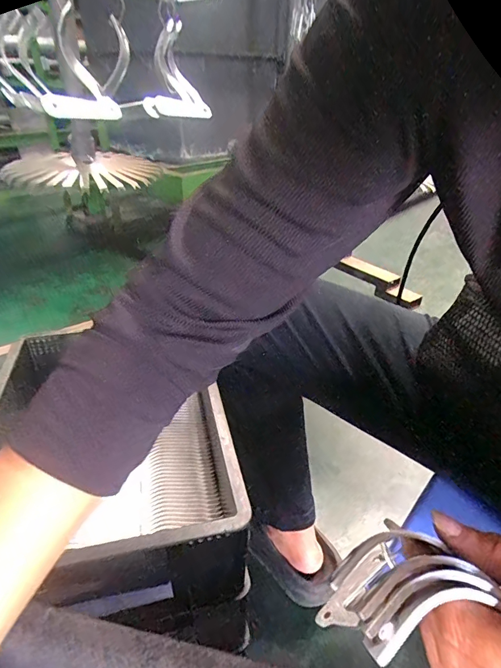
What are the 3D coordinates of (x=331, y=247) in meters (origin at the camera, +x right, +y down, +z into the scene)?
(0.048, -0.052, 0.240)

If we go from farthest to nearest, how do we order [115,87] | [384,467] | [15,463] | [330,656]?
[384,467], [330,656], [115,87], [15,463]

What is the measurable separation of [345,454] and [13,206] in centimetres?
155.0

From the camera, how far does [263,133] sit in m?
0.210

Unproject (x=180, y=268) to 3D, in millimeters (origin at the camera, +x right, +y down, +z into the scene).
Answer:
(-39, -36, 223)

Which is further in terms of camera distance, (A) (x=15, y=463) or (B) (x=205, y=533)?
(B) (x=205, y=533)

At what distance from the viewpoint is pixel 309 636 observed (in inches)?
20.72

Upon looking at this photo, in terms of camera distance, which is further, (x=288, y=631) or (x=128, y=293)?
(x=288, y=631)

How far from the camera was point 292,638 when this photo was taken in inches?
20.78

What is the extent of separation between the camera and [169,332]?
22.6cm

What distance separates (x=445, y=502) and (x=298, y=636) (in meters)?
0.277

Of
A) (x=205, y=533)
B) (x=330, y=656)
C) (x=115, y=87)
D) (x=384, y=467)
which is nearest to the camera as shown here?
(x=205, y=533)

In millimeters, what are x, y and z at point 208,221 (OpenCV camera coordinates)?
(-24, -63, 226)

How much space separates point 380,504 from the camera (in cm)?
72.5

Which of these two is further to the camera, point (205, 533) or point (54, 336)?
point (54, 336)

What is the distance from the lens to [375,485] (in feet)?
2.433

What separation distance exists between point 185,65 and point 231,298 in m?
0.374

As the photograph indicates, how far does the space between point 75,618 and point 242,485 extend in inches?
6.07

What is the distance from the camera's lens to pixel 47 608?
0.223 meters

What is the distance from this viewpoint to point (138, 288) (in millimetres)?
225

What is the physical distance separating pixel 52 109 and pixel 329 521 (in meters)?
0.702

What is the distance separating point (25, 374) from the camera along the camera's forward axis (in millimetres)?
539

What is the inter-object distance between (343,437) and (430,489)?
0.314m
